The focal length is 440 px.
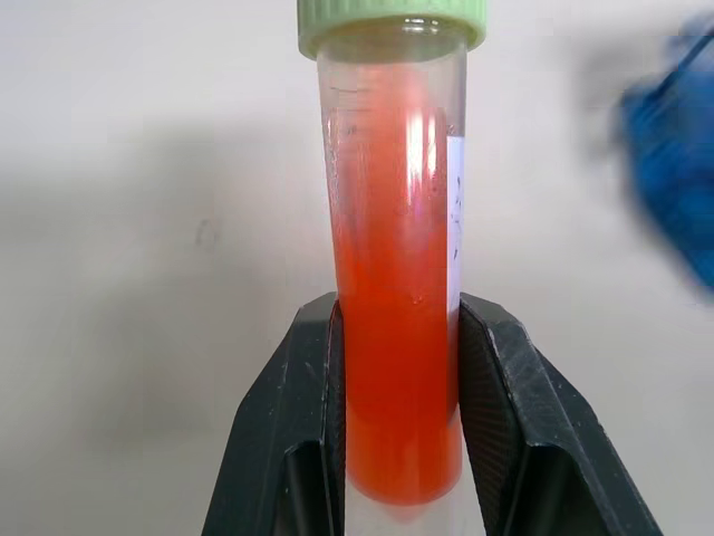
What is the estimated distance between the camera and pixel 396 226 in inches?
2.98

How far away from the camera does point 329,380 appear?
0.219 feet

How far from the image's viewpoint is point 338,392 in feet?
0.232

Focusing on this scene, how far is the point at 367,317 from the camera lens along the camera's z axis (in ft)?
0.264

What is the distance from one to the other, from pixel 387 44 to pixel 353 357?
0.180ft

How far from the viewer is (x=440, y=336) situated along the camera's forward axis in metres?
0.081

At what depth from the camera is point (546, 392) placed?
0.064m

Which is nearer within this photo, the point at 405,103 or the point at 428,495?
the point at 405,103

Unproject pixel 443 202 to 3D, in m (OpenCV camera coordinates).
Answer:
(0.015, -0.013, 0.077)

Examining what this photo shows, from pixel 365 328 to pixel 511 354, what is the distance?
0.026m

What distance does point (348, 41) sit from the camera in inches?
2.74

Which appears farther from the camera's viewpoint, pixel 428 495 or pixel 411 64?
pixel 428 495

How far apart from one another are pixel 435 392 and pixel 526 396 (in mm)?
23

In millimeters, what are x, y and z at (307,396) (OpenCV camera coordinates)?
(-7, 17, 63)

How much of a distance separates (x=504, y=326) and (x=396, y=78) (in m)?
0.045

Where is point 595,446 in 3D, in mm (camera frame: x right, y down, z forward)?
(31, 23, 58)

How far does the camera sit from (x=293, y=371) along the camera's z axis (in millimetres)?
67

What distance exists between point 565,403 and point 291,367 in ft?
0.132

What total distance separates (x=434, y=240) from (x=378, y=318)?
1.7 cm

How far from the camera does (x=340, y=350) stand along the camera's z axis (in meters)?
0.079
